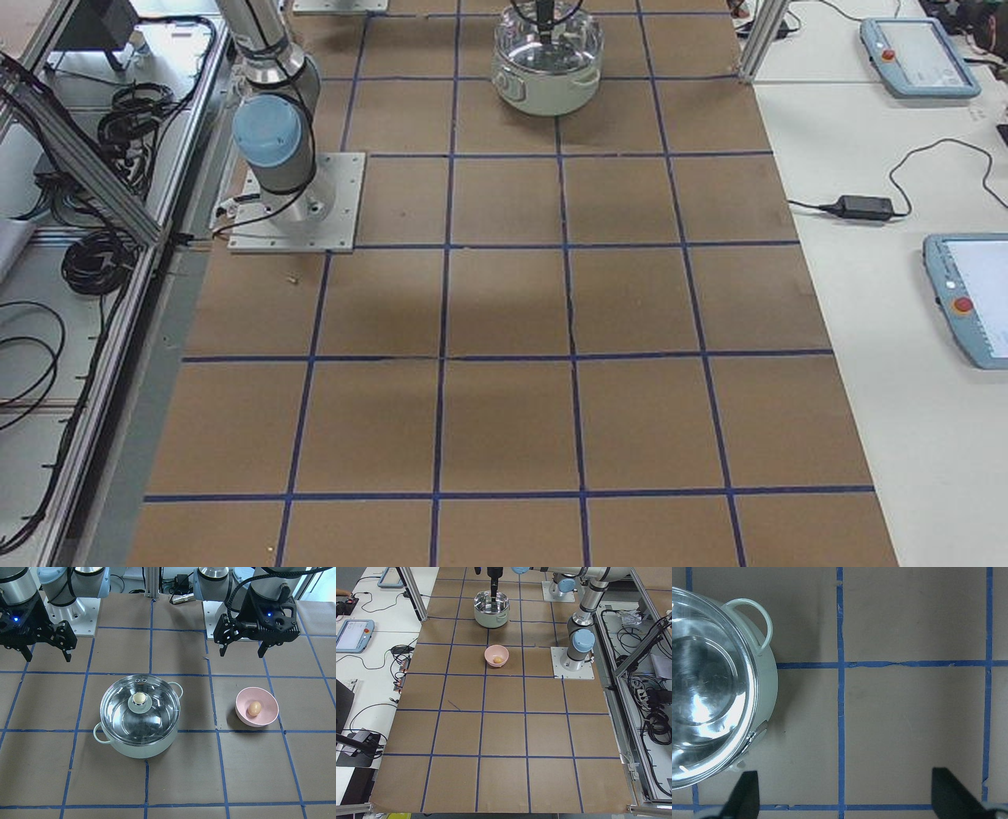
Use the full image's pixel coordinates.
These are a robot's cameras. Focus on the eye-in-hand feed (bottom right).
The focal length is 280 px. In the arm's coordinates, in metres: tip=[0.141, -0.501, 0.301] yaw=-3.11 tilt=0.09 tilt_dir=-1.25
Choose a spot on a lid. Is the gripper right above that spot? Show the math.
Lid: pixel (698, 691)
Going straight down, the gripper lands at: (835, 707)
Offset right in the image: about -0.205 m
Offset up in the image: about 0.032 m
Image right, in the arm's axes = (cos(yaw), sin(yaw)) = (cos(-3.11), sin(-3.11)) = (-1.000, -0.032)
Image up, in the arm's axes = (-sin(yaw), cos(yaw)) = (0.032, -1.000)
Move = offset right * image right + offset up * image up = -0.205 * (-1.000, -0.032) + 0.032 * (0.032, -1.000) = (0.206, -0.025) m
New position = tip + move = (0.141, -0.501) + (0.206, -0.025) = (0.347, -0.526) m
Distance to move = sqrt(0.206^2 + (-0.025)^2) = 0.208 m
Lined up (within 0.02 m)? 0.208 >= 0.02, so no
